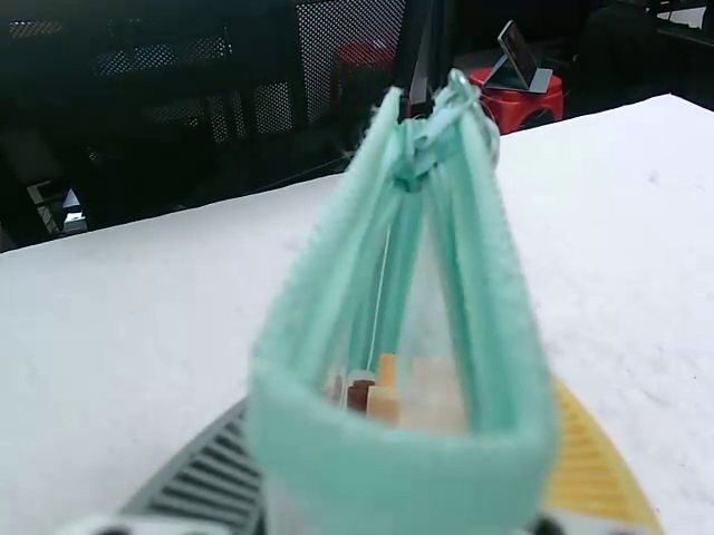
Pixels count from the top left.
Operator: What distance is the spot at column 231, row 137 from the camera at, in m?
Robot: 0.643 m
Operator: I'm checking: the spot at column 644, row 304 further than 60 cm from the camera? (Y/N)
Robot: N
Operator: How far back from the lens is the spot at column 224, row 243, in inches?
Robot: 17.8 in
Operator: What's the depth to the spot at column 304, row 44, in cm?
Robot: 57.6 cm
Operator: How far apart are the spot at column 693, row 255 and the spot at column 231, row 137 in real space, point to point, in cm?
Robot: 51.6 cm
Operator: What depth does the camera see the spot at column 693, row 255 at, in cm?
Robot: 40.4 cm
